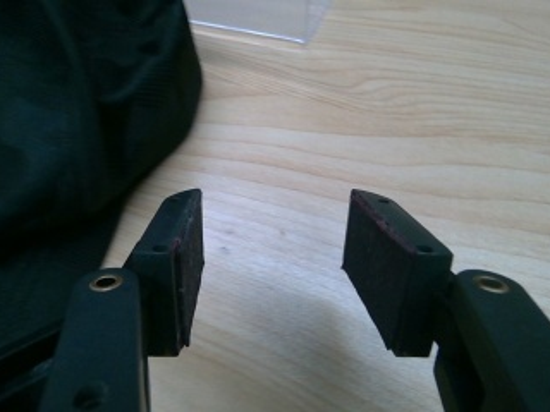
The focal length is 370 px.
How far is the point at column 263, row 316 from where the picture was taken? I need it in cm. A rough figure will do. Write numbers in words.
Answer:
thirteen centimetres
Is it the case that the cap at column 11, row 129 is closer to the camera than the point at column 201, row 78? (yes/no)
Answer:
yes
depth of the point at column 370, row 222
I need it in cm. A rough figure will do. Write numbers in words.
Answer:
nine centimetres
